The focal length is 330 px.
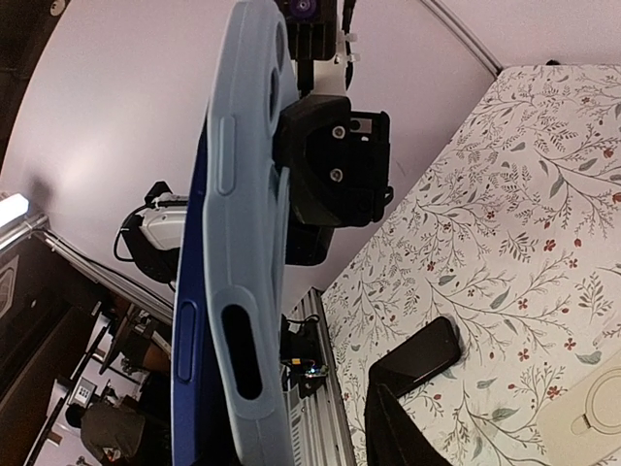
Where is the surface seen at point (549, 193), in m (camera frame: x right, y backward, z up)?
(0.317, -0.362, 0.050)

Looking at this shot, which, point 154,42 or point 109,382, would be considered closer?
point 154,42

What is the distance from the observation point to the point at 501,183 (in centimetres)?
46.0

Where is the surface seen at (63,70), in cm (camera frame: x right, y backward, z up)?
(-58.1, -55.8, 37.6)

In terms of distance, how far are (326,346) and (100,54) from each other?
80.3 cm

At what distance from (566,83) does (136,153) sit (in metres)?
0.873

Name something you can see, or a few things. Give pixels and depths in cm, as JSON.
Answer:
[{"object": "dark blue phone", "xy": [191, 369], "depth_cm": 6.1}, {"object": "case", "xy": [250, 243], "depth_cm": 6.2}]

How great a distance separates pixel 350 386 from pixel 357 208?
16.59 inches

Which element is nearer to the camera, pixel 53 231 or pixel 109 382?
pixel 53 231

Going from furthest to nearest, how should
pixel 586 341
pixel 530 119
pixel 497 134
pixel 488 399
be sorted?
pixel 497 134, pixel 530 119, pixel 488 399, pixel 586 341

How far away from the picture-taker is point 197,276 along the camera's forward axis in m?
0.066

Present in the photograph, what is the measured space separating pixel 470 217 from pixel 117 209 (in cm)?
75.4

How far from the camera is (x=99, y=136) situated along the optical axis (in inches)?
25.01

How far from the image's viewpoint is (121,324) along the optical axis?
921 mm

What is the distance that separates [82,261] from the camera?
2.397 feet

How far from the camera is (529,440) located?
0.222 metres

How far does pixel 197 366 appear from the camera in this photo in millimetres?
61

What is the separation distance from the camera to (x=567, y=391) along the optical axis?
220mm
